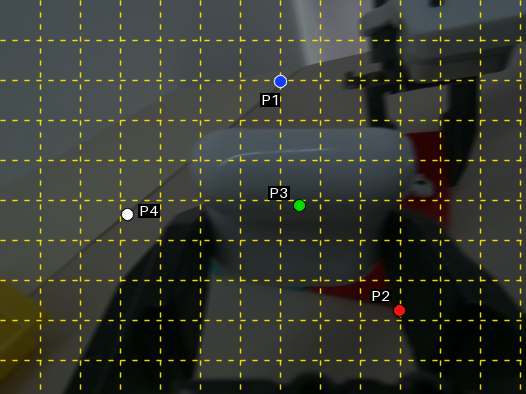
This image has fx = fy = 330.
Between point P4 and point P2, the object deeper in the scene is point P4.
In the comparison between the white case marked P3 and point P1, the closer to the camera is the white case marked P3.
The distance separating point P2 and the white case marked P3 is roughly 3.7 cm.
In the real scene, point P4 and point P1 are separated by 42.7 cm, point to point.
